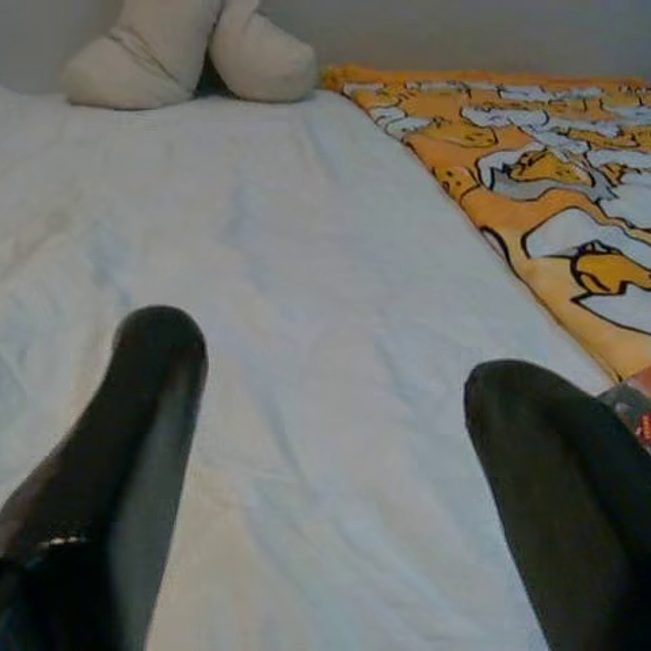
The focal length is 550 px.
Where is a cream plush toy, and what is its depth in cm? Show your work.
Position in the image: (147, 64)
Endpoints: (76, 54), (313, 54)
Size in pixels = 313 − 76 = 237 px
Physical size ≈ 43.6 cm
Distance = focal length × physical size ÷ size in pixels = 550 × 43.6 ÷ 237 = 101.2 cm
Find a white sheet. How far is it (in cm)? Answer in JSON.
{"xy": [21, 220], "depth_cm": 57.2}
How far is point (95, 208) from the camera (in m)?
0.605
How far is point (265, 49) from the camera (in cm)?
100.8
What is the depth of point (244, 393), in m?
0.356
